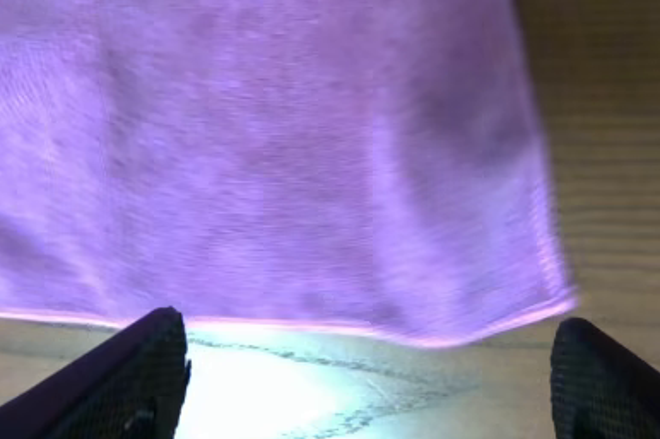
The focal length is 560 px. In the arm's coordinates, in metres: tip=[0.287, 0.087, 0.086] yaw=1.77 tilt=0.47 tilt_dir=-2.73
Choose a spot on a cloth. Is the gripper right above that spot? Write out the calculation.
Cloth: pixel (180, 96)
Where the gripper would land: (398, 262)
Gap right in the picture ~ -0.078 m
Gap up in the picture ~ 0.058 m
Picture right, in the arm's axes = (cos(yaw), sin(yaw)) = (cos(1.77), sin(1.77)) = (-0.198, 0.980)
Picture up, in the arm's axes = (-sin(yaw), cos(yaw)) = (-0.980, -0.198)
Move = gap right * picture right + gap up * picture up = -0.078 * (-0.198, 0.980) + 0.058 * (-0.980, -0.198) = (-0.041, -0.088) m
Goal = tip + move = (0.287, 0.087) + (-0.041, -0.088) = (0.246, -0.001) m
Length of the move = sqrt((-0.041)**2 + (-0.088)**2) = 0.097 m
Lined up (within 0.02 m)? 0.097 >= 0.02, so no
